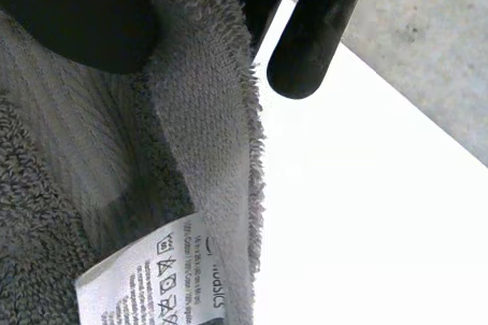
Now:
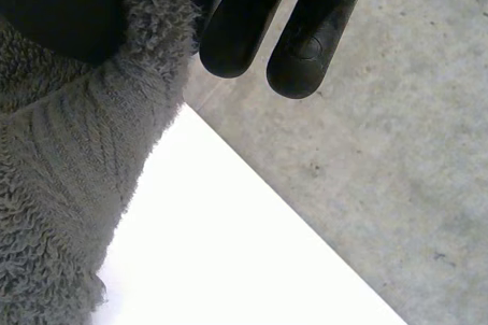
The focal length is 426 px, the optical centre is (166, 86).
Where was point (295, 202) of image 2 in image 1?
[386, 72]
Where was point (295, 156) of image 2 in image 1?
[387, 19]
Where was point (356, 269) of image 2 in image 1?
[459, 140]
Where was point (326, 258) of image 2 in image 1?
[424, 129]
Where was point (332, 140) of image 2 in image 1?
out of view
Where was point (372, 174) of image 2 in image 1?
[487, 32]
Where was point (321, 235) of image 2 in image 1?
[418, 105]
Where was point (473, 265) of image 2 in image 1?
out of view
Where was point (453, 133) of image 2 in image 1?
out of view
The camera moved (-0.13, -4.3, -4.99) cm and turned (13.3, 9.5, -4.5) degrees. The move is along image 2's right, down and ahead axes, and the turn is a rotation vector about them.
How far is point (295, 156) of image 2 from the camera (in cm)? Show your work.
In image 1: (387, 19)
Lens distortion: small
Without the rotation = (387, 19) rotated by (-13.3, -9.5, 4.5) degrees = (303, 133)
Parallax in y = 133 - 156 = -23 px
Pixels from centre = 133 - 86 = 47 px
Depth = (focal length × move down - pixels from centre × move ahead) / parallax = (426 × (-4.3) - 47 × (-4.99)) / (-23) = (-1831.8 - (-234.53)) / (-23) = -1597.27 / (-23) = 69.4 cm
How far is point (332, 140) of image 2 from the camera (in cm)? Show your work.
In image 1: out of view, so can't triangulate
Estimated depth ≈ 65.7 cm
